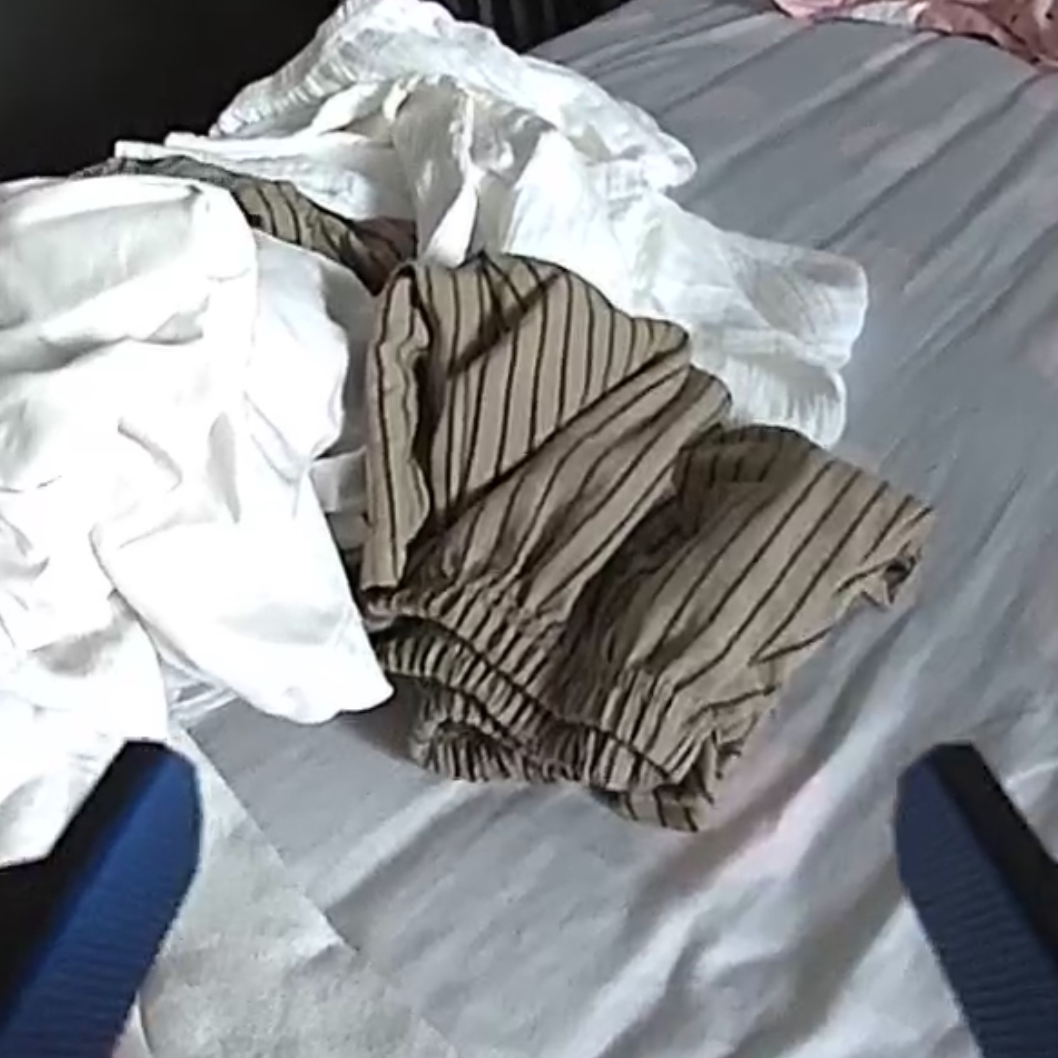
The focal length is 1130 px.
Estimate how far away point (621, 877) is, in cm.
39.5
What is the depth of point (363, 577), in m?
0.417
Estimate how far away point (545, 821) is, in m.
0.416
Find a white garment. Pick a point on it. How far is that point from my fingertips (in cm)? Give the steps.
Where the fingertips would meet: pixel (572, 768), depth ≈ 12.9 cm
White garment: pixel (405, 115), depth ≈ 60.7 cm
Ahead = object depth - fingertip depth = 60.7 - 12.9 = 47.8 cm
Right of the fingertips ≈ -8.9 cm
Down from the fingertips ≈ -22.8 cm
Distance = √(ahead² + right² + down²) = √(47.8² + (-8.9)² + (-22.8)²) = 53.7 cm
